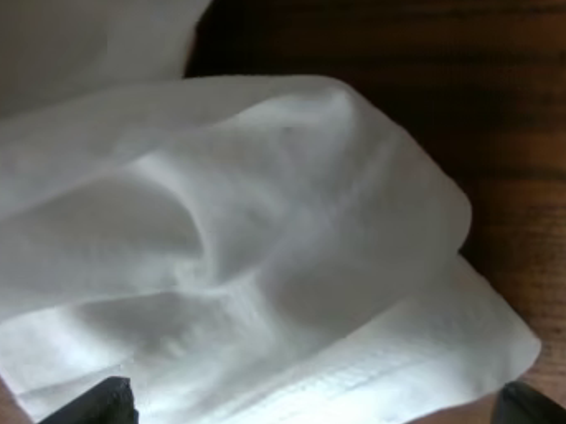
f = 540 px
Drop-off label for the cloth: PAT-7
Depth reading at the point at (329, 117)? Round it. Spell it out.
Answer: Nine centimetres
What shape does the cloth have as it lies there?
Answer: It has an irregular, rumpled shape with soft folds and a rounded corner at the lower right.
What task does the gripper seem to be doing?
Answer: Probably handling or folding a cloth
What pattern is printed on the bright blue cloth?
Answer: The cloth is not bright blue with a print; it is plain white or pale grey.
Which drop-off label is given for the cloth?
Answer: PAT-7
